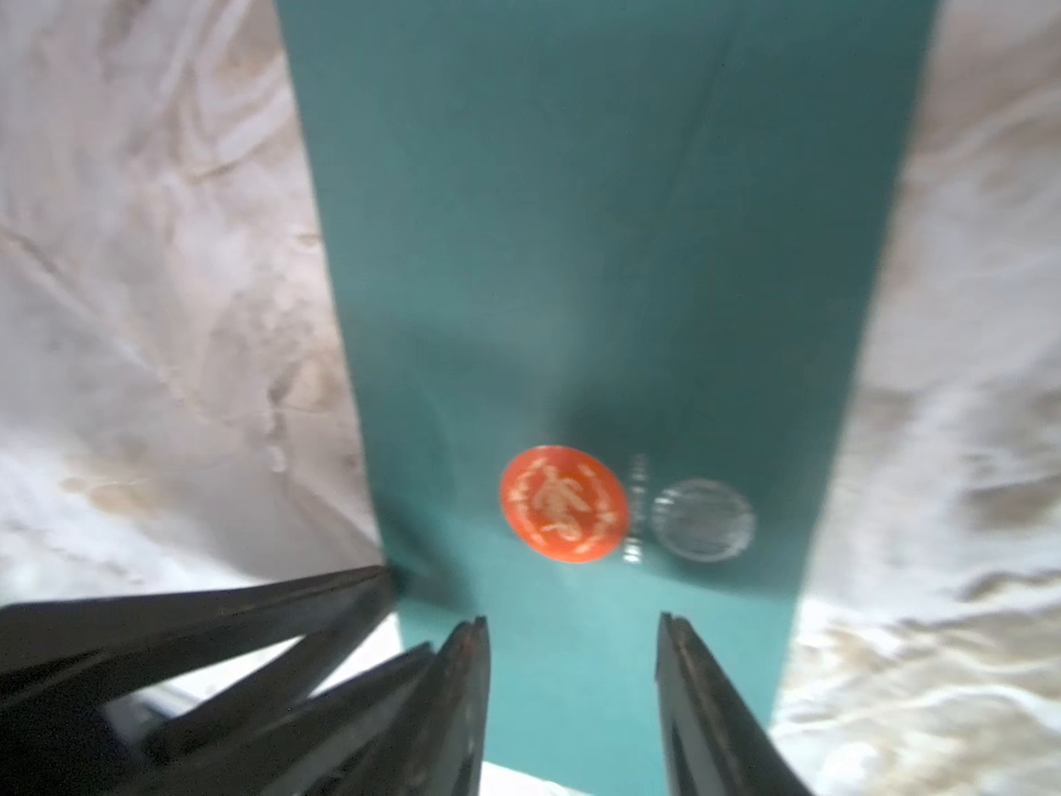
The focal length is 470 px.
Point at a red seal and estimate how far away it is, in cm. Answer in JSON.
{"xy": [562, 495], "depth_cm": 11.0}
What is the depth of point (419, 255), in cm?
9.7
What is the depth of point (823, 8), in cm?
6.7
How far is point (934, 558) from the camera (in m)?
0.092
